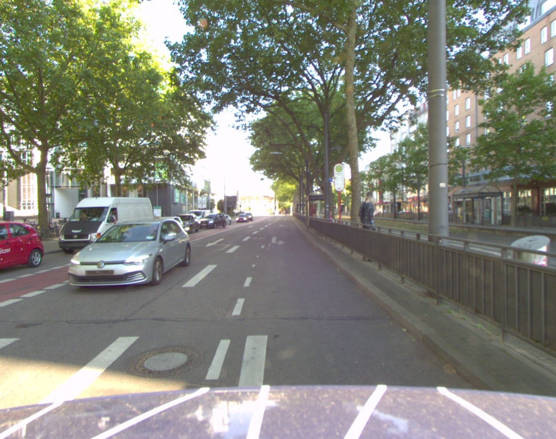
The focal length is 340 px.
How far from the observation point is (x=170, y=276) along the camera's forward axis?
916 cm

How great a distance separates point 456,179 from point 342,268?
33.3 meters

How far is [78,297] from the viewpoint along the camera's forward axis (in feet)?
23.3

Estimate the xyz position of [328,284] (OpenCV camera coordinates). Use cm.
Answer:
(111, 145, 777)

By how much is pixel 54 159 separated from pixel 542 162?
33.9 meters

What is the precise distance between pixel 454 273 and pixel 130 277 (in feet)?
18.4

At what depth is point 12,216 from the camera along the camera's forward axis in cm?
4789

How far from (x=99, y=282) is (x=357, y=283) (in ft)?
17.0

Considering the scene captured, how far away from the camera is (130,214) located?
16.9 m

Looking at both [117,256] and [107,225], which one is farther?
[107,225]

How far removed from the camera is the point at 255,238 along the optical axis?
21.0 m

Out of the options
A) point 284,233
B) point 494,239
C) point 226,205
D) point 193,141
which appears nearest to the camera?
point 494,239

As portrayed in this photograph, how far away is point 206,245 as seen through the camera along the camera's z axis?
58.1 ft

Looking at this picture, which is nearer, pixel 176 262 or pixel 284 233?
pixel 176 262

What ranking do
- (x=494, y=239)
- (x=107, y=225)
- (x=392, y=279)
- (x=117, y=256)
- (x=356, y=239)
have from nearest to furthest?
(x=117, y=256), (x=392, y=279), (x=356, y=239), (x=107, y=225), (x=494, y=239)

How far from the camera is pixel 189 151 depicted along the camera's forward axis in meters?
32.7

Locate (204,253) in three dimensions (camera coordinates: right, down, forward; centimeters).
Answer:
(-316, 142, 1445)

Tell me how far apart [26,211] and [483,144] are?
66.9 metres

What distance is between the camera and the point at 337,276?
8604mm

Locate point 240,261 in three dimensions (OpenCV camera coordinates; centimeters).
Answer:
(-132, 142, 1167)

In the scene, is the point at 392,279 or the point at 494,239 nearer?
the point at 392,279

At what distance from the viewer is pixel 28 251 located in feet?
33.5

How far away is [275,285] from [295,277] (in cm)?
98
